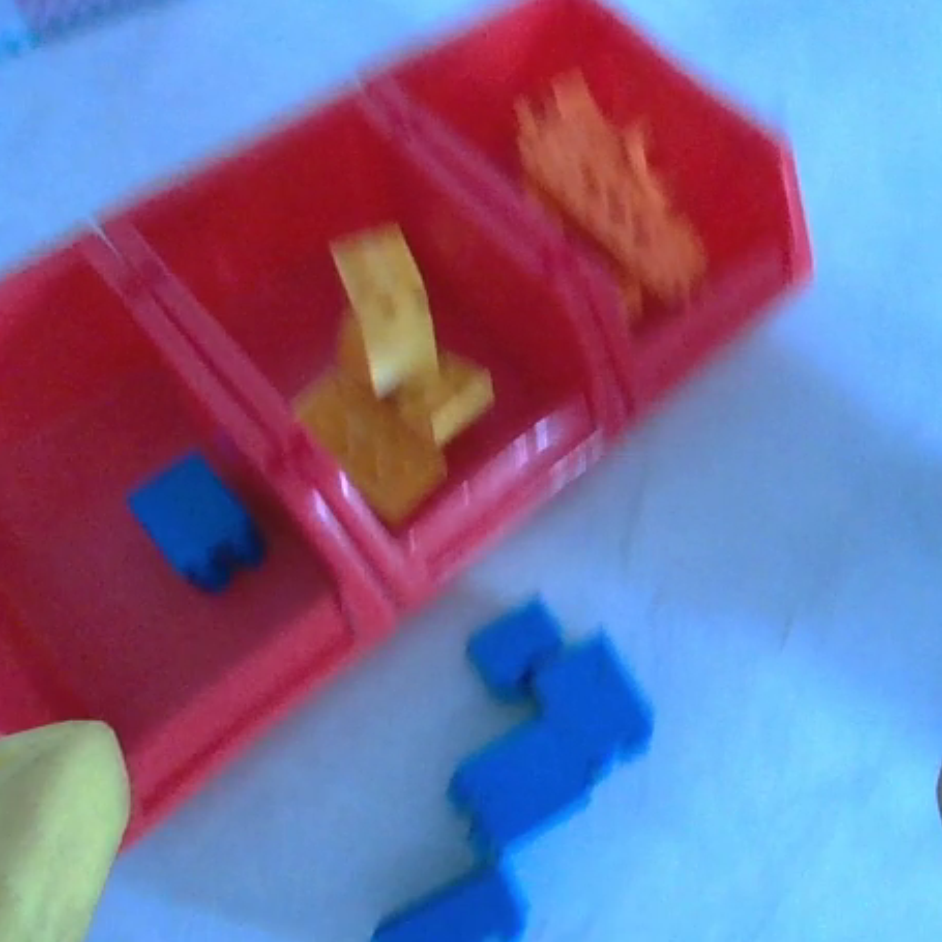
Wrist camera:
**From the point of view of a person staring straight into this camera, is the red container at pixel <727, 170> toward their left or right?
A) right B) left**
B

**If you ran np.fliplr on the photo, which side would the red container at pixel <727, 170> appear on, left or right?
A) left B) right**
A

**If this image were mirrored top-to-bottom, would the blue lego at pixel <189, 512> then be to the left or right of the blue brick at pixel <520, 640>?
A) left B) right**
A

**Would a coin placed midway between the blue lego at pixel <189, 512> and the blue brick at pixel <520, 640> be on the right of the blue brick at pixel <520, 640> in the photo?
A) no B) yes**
A

